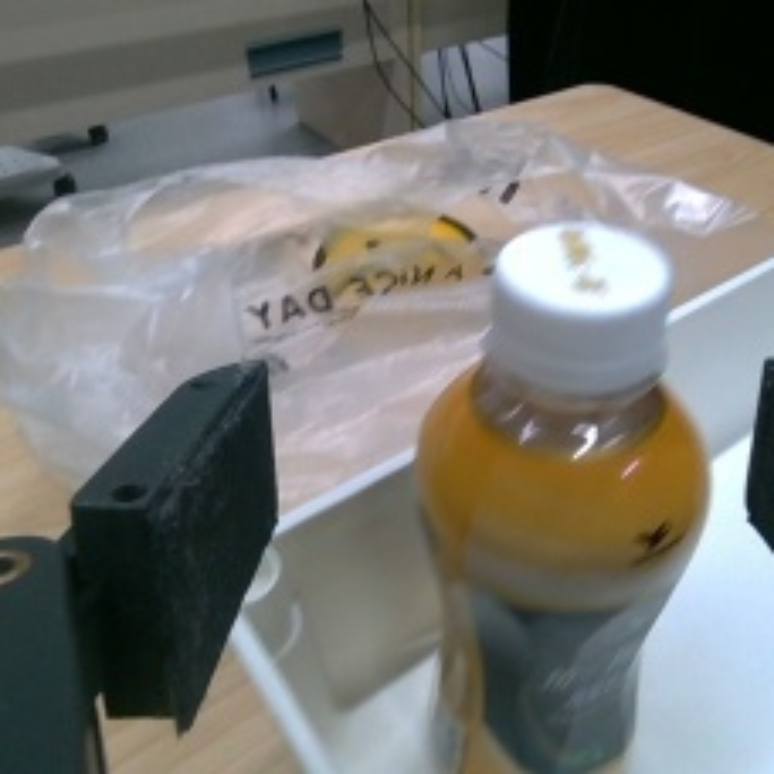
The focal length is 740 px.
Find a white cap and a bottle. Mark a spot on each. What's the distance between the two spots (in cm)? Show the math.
White cap: at (582, 273), depth: about 12.1 cm
Bottle: at (561, 466), depth: about 12.7 cm
Offset across the image: about 3.3 cm
Depth offset = 12.7 - 12.1 = 0.6 cm
Distance = sqrt(offset across the image^2 + depth offset^2) = sqrt(3.3^2 + 0.6^2) = 3.4 cm
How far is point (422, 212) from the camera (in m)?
0.38
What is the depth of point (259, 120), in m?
2.19
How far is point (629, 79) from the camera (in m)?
1.58
